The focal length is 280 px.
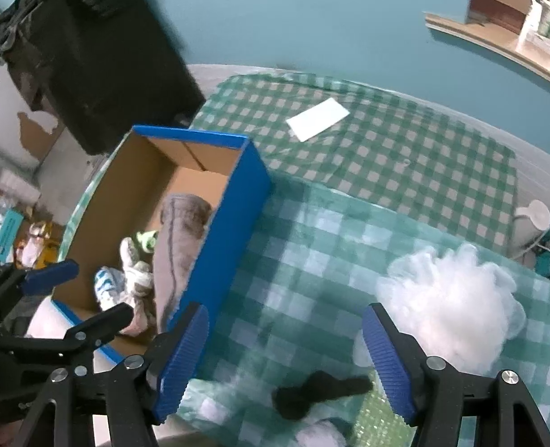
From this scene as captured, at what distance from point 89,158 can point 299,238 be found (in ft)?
6.62

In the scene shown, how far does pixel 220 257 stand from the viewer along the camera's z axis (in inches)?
12.39

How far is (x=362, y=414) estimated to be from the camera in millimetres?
255

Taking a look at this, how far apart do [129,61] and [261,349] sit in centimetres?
111.0

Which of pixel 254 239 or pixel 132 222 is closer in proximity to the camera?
pixel 254 239

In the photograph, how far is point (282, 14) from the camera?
0.69 meters

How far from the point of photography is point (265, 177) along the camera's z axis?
1.233 ft

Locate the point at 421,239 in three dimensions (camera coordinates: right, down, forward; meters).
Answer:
(0.190, 0.020, 0.324)

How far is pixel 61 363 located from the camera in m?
0.10

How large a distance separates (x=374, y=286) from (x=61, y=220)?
81.90 inches

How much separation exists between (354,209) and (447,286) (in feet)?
0.59

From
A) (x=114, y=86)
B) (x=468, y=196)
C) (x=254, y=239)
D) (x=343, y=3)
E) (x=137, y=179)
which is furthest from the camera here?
(x=114, y=86)

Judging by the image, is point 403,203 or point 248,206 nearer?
point 248,206

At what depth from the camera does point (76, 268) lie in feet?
0.63

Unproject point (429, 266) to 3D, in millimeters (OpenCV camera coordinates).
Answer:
(149, 40, 236)

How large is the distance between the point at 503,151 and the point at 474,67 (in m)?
0.30

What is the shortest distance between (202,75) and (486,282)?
1.32 metres

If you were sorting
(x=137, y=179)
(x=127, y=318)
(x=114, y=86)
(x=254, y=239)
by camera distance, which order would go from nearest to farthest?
(x=127, y=318), (x=254, y=239), (x=137, y=179), (x=114, y=86)

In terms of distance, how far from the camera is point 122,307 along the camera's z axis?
15.5 centimetres

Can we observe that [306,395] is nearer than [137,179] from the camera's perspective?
Yes

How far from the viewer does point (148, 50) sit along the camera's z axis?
895mm

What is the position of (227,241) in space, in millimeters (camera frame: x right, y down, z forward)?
(-55, 20, 318)

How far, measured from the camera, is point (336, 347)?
0.990 feet
